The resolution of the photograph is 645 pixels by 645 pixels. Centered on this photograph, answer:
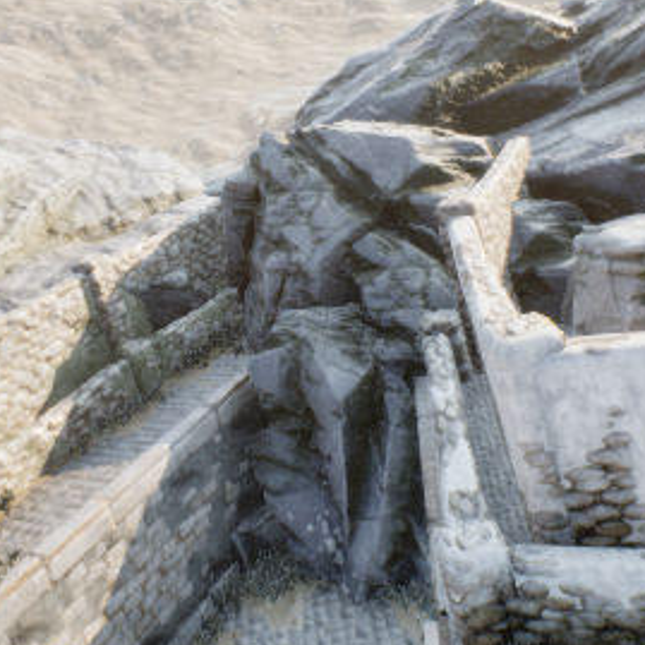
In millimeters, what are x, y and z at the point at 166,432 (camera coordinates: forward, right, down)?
(15980, -3188, 2072)

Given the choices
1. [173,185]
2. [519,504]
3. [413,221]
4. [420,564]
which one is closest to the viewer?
[519,504]

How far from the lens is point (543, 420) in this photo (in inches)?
328

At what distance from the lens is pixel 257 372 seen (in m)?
16.6

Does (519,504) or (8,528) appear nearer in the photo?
(519,504)

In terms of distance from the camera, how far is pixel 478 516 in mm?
9536

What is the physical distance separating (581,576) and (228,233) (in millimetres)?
13810

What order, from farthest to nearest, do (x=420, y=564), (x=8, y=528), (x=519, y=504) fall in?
(x=420, y=564) > (x=8, y=528) > (x=519, y=504)

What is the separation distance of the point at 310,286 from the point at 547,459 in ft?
29.4

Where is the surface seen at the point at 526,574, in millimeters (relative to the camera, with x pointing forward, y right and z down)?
(8599, 2036, 2441)

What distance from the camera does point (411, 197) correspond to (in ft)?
54.6

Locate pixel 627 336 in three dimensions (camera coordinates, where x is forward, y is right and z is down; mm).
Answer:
(8048, 3019, 60)

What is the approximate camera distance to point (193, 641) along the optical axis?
15505 millimetres

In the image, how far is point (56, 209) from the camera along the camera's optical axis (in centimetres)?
2440

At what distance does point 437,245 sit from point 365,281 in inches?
68.2

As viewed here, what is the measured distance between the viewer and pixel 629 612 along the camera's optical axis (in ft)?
27.7

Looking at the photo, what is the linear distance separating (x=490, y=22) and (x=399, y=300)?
11009 mm

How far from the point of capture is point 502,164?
16.9 meters

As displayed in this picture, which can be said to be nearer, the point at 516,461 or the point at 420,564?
the point at 516,461

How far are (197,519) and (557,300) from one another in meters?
8.27

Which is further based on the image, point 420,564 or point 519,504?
point 420,564

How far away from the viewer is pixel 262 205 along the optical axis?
19.2 meters

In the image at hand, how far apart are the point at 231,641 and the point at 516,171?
11.2 m
